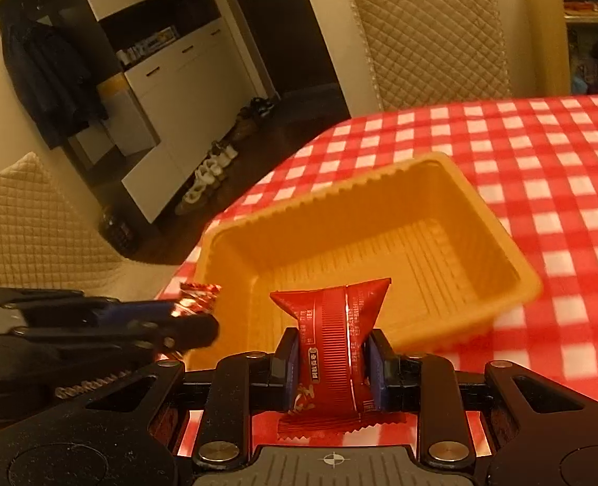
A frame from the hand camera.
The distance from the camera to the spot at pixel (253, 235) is forty-three centimetres.
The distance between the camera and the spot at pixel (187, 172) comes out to two hundred forty-five centimetres.
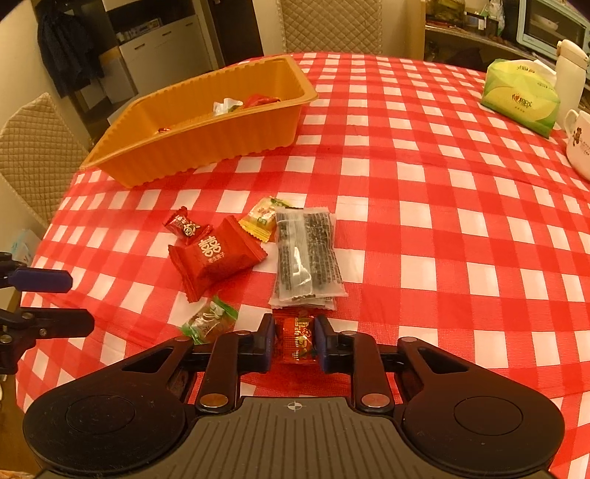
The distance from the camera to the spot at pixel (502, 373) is thirteen centimetres.
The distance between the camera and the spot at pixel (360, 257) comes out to twenty centimetres.
